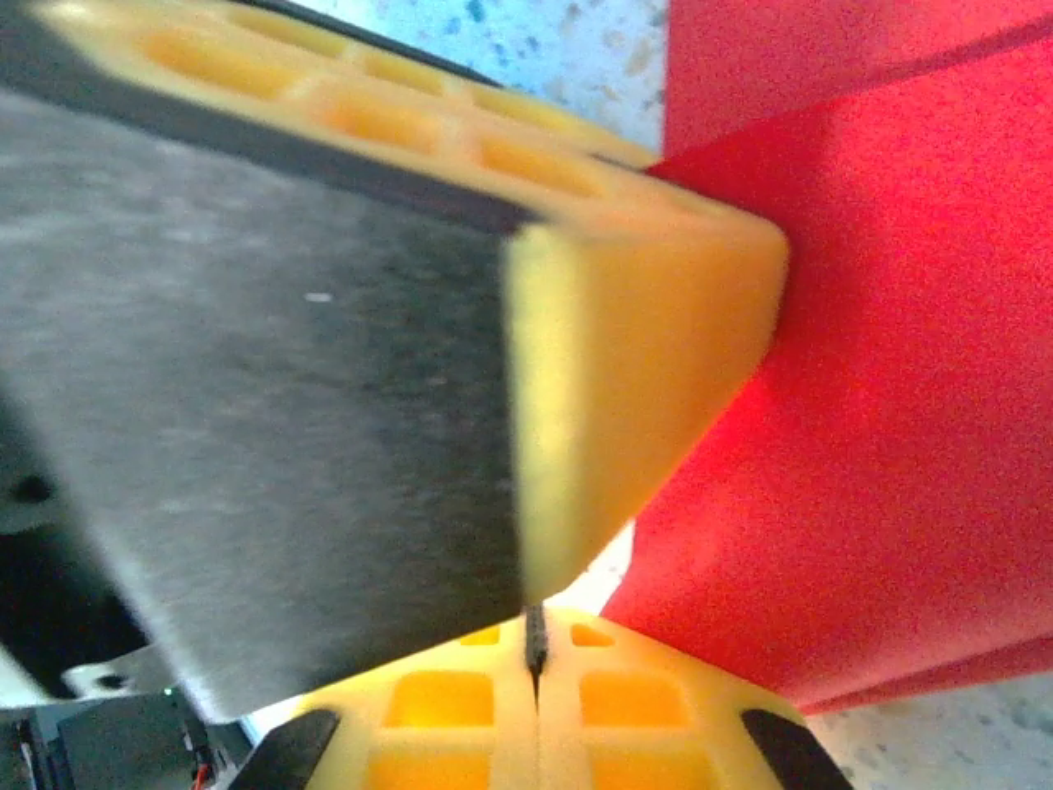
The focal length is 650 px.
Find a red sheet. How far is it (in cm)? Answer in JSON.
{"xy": [846, 550], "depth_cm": 7.0}
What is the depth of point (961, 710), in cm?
6.5
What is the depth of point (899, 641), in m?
0.068
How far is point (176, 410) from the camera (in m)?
0.039
